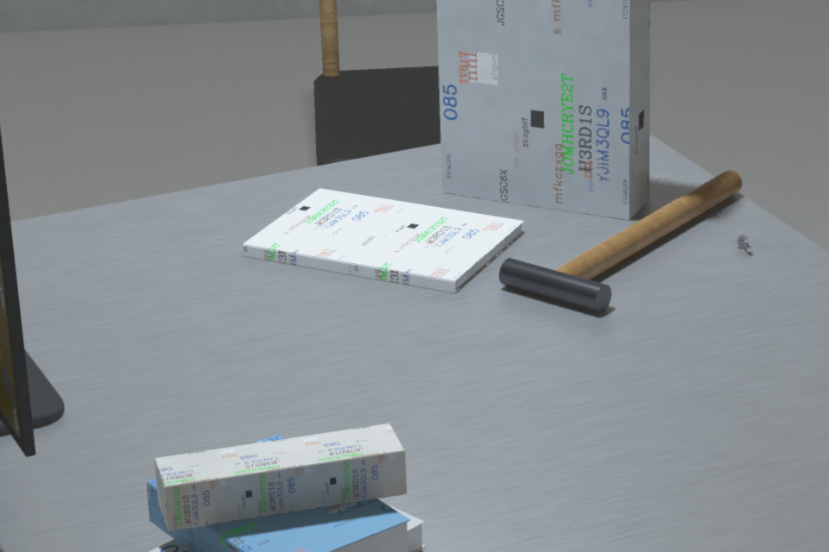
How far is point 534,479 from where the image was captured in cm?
196.6

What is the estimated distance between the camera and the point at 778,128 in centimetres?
502.0

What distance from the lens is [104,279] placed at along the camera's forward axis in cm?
236.0

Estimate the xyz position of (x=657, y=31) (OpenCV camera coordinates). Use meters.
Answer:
(0.560, -0.564, 5.619)

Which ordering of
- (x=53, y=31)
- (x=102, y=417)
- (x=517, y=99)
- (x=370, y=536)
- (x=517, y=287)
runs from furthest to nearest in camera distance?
(x=53, y=31)
(x=517, y=99)
(x=517, y=287)
(x=102, y=417)
(x=370, y=536)

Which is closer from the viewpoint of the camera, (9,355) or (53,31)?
(9,355)

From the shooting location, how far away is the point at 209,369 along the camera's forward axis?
2.170 m

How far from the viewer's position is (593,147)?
2436 millimetres

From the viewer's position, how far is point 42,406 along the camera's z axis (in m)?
2.091

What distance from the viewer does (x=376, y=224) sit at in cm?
243.1

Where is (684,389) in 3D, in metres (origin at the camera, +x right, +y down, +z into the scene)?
(0.233, 0.098, 2.103)

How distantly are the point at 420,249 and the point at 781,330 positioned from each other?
14.68 inches

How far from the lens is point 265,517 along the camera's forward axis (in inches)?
71.16

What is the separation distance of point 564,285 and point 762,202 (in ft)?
8.072

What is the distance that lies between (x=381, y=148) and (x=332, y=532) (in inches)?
76.86

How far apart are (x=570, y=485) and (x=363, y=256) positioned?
478mm

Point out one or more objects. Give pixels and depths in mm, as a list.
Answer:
- box (280, 476): 1799 mm
- book (385, 240): 2394 mm

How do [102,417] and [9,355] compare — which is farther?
[102,417]
